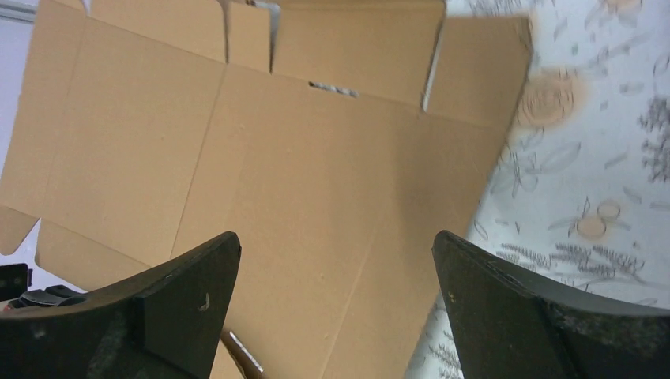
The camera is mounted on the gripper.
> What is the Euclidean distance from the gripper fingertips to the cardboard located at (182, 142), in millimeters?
269 millimeters
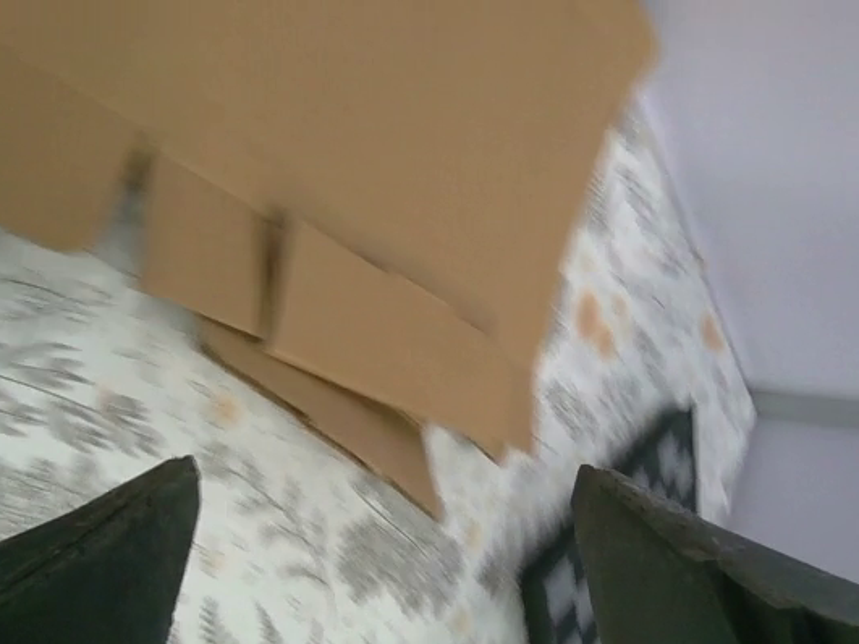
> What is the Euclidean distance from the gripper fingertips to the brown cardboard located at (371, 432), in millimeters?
190 millimeters
